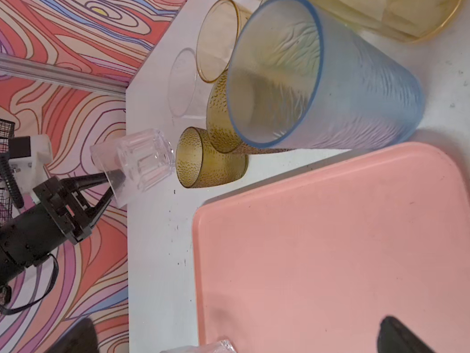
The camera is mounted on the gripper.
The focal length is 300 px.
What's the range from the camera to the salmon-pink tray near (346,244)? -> The distance from the camera to the salmon-pink tray is 11.2 inches.
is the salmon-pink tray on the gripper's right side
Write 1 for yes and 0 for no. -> 1
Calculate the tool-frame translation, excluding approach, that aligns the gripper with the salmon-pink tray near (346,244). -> In the tool frame, pointing the fingers straight at the salmon-pink tray near (346,244) calls for a shift of 4.1 inches right and 4.1 inches down.
